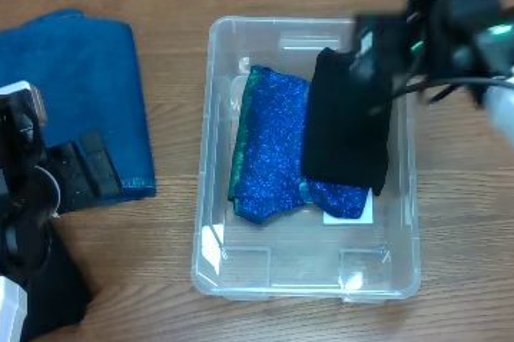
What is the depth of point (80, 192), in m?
0.640
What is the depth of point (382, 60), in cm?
68.5
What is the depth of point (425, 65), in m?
0.642
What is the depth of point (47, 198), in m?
0.588
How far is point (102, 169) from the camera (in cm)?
65.6
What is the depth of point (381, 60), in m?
0.685
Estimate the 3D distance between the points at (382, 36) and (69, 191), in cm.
35.3
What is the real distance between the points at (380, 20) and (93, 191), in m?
0.337
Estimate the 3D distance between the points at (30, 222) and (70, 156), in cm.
13.7
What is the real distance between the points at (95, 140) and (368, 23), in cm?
30.9
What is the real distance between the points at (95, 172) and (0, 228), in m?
0.198
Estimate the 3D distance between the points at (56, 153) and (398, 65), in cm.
35.8
